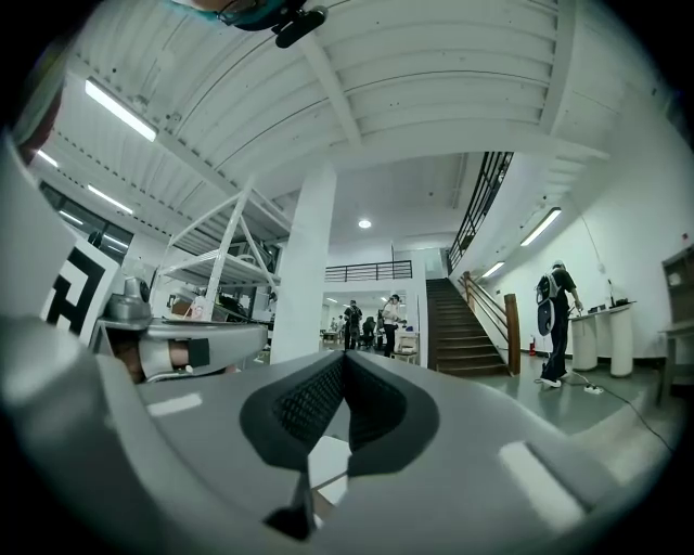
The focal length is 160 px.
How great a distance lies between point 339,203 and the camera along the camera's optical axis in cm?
620.0

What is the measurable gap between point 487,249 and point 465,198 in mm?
3469

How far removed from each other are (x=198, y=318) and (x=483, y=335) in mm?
4134

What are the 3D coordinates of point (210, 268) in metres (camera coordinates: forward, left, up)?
(1.011, 1.007, 0.030)

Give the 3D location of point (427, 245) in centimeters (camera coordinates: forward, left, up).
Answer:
(644.9, -339.6, 112.9)

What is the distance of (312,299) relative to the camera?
3.738 feet

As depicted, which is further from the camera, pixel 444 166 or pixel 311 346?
pixel 444 166

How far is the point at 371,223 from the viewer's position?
7.10 meters

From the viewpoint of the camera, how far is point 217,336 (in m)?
0.09

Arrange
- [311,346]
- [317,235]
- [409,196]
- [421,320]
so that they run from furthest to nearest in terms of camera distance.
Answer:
1. [409,196]
2. [421,320]
3. [317,235]
4. [311,346]

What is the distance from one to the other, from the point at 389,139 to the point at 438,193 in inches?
203.06

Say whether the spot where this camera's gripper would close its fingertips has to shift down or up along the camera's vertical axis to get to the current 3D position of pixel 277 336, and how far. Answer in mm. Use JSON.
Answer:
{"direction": "down", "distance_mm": 361}

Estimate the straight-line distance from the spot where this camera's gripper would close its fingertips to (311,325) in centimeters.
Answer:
106.4

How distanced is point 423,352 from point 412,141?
279.2 centimetres

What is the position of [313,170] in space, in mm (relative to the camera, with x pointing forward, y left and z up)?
(1455, 327, 1005)

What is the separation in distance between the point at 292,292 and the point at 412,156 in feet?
5.28

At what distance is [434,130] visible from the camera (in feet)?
3.75

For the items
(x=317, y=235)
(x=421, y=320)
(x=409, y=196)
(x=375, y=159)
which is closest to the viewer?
(x=317, y=235)

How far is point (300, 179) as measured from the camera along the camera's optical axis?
5.674 feet

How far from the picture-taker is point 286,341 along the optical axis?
0.94 metres

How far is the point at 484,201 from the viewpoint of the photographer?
9.376ft

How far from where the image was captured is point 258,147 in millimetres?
1480

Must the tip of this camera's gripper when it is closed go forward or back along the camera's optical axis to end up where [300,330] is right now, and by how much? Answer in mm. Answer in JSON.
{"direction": "forward", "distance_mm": 908}

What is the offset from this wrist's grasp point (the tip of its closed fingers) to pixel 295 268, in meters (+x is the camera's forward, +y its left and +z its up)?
(0.993, 0.348, 0.081)

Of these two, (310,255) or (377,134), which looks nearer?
(310,255)

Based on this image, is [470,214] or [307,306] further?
[470,214]

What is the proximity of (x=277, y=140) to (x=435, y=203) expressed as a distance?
6185mm
